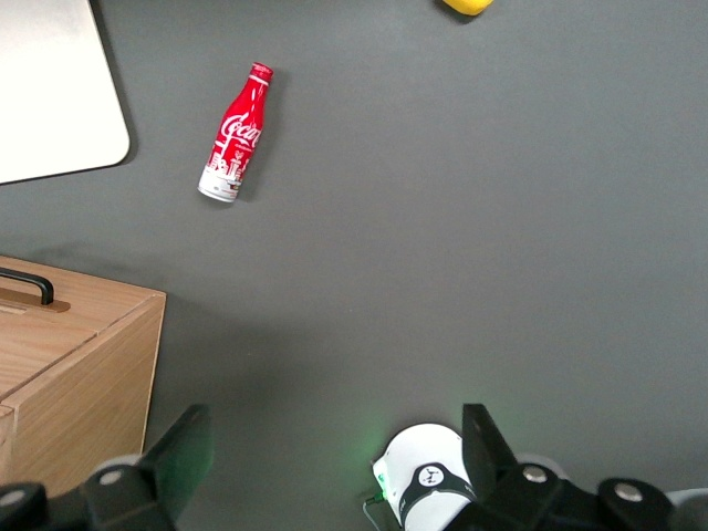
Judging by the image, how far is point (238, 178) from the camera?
23.15 inches

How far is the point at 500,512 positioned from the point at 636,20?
745 mm

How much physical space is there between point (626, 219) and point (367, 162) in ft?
1.373

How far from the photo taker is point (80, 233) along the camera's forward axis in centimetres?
63.5

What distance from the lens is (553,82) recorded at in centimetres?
61.2

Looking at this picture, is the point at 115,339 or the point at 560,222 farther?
the point at 560,222

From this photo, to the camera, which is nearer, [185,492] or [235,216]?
[185,492]

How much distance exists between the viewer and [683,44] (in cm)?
60.7

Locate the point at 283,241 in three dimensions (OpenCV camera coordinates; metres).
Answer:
(-0.115, -0.037, 0.652)

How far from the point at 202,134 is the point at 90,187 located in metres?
0.186

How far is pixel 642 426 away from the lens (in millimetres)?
761

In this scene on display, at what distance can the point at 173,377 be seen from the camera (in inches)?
27.50

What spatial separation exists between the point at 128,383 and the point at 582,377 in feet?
2.369

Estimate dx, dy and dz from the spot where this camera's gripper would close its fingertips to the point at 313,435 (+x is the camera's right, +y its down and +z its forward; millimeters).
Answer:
(-69, 240, 581)

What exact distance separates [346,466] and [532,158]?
601 millimetres

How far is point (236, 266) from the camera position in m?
0.658

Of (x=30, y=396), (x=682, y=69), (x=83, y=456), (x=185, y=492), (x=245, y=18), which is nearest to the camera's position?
(x=185, y=492)

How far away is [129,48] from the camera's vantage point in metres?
0.578

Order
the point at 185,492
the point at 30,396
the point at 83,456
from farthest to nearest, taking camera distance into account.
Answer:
the point at 83,456
the point at 30,396
the point at 185,492

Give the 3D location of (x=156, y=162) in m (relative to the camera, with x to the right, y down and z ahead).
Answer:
(-0.294, -0.151, 0.616)

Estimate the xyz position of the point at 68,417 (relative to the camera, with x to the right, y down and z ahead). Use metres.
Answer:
(-0.307, 0.160, 0.445)

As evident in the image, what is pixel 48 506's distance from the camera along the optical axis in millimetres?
99

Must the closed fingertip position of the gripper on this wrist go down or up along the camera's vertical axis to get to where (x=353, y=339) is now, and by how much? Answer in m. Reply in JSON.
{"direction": "down", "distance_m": 0.066}

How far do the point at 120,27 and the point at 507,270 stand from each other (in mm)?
659

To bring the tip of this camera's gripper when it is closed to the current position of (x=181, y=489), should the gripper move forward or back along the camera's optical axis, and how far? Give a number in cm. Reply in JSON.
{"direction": "back", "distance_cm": 3.3}

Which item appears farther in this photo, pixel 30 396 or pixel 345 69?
pixel 345 69

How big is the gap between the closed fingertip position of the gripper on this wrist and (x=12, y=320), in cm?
49.5
